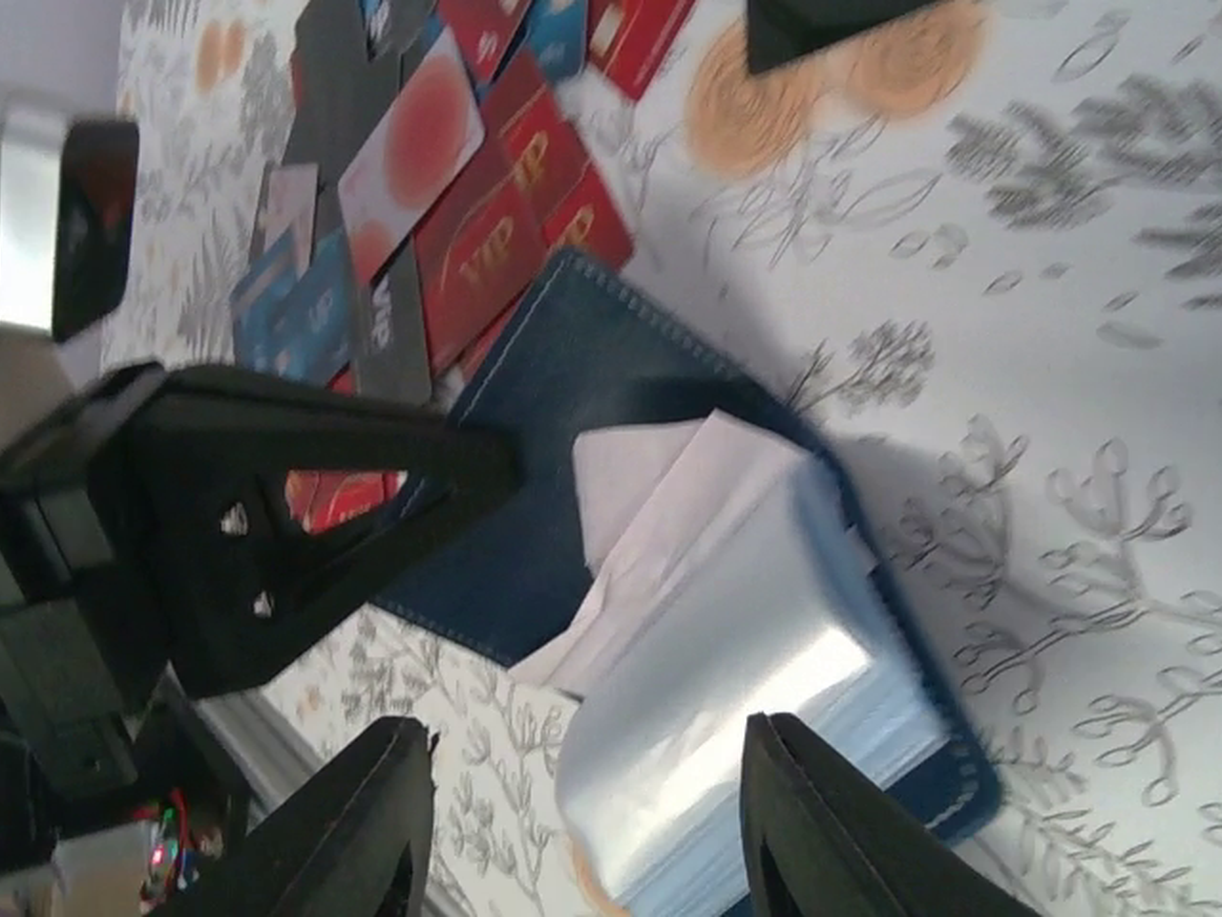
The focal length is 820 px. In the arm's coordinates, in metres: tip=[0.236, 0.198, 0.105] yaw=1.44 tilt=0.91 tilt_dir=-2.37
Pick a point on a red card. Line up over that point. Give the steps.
Red card: pixel (640, 42)
Where the gripper would land: (861, 682)
Error right in the image ≈ -0.075 m
Error up in the image ≈ 0.158 m
Image right, in the arm's axes = (cos(yaw), sin(yaw)) = (cos(1.44), sin(1.44)) = (0.130, 0.991)
Image up, in the arm's axes = (-sin(yaw), cos(yaw)) = (-0.991, 0.130)
Move = error right × image right + error up × image up = -0.075 × (0.130, 0.991) + 0.158 × (-0.991, 0.130) = (-0.166, -0.054) m
Target = tip + move = (0.236, 0.198) + (-0.166, -0.054) = (0.070, 0.144) m
Distance to move = √((-0.166)² + (-0.054)²) = 0.175 m
Already lined up (within 0.02 m)? 0.175 ≥ 0.02, so no
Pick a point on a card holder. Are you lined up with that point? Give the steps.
Card holder: pixel (596, 363)
Where the gripper would land: (861, 682)
Error right in the image ≈ -0.064 m
Error up in the image ≈ 0.063 m
Image right, in the arm's axes = (cos(yaw), sin(yaw)) = (cos(1.44), sin(1.44)) = (0.130, 0.991)
Image up, in the arm's axes = (-sin(yaw), cos(yaw)) = (-0.991, 0.130)
Move = error right × image right + error up × image up = -0.064 × (0.130, 0.991) + 0.063 × (-0.991, 0.130) = (-0.071, -0.055) m
Target = tip + move = (0.236, 0.198) + (-0.071, -0.055) = (0.165, 0.143) m
Distance to move = √((-0.071)² + (-0.055)²) = 0.090 m
Lined up (within 0.02 m)? 0.090 ≥ 0.02, so no
